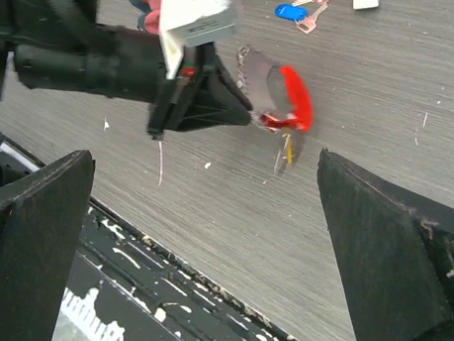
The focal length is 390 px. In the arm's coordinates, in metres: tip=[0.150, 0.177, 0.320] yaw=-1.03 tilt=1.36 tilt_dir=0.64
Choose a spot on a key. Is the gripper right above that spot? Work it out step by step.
Key: at (306, 25)
Where the gripper would land: (324, 253)
Error right in the picture ~ 0.013 m (measured in the arm's xy plane; from this camera angle, the point appears left of the landing spot)
Error up in the picture ~ 0.288 m
Picture right, in the arm's axes = (cos(yaw), sin(yaw)) = (cos(-1.03), sin(-1.03)) = (0.515, -0.857)
Picture up, in the arm's axes = (-sin(yaw), cos(yaw)) = (0.857, 0.515)
Move = error right * picture right + error up * picture up = 0.013 * (0.515, -0.857) + 0.288 * (0.857, 0.515) = (0.254, 0.137) m
Goal = tip + move = (0.150, 0.177) + (0.254, 0.137) = (0.404, 0.314) m
Length of the move = sqrt(0.254**2 + 0.137**2) = 0.289 m
Lined up (within 0.02 m)? 0.289 >= 0.02, so no
